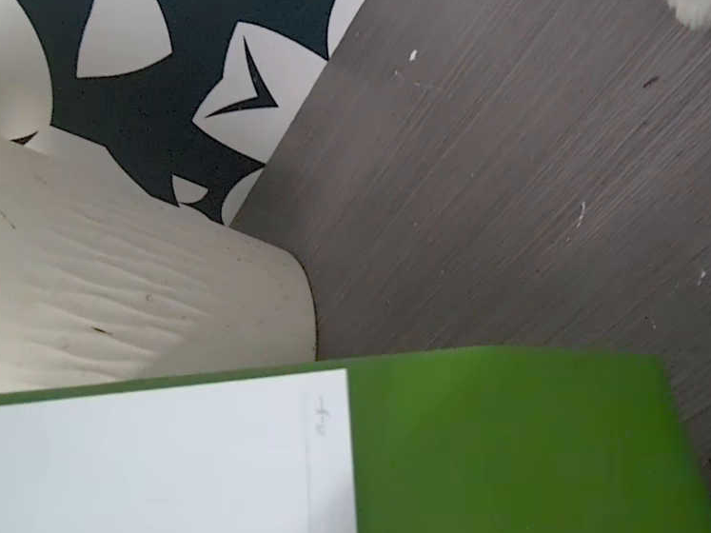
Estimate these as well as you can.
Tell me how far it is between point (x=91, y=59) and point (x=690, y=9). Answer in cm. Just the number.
48.9

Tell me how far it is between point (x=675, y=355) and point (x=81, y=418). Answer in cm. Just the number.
20.4

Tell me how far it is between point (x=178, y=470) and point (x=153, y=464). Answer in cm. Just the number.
0.6

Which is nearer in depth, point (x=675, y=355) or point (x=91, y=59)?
point (x=675, y=355)

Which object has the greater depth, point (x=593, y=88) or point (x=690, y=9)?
point (x=593, y=88)

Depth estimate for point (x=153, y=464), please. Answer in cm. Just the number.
16.6

